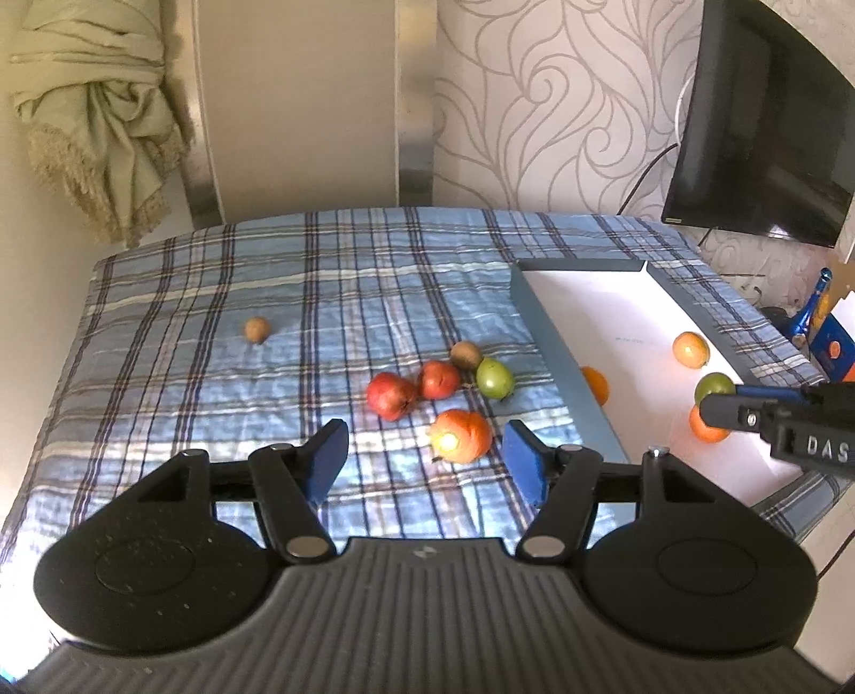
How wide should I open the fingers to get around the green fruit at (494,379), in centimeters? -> 3.1 cm.
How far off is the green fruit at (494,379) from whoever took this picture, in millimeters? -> 291 mm.
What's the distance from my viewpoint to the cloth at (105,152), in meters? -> 0.332 m.
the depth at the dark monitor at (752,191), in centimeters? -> 61.9 cm.
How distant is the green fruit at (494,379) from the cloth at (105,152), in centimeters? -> 51.6 cm.
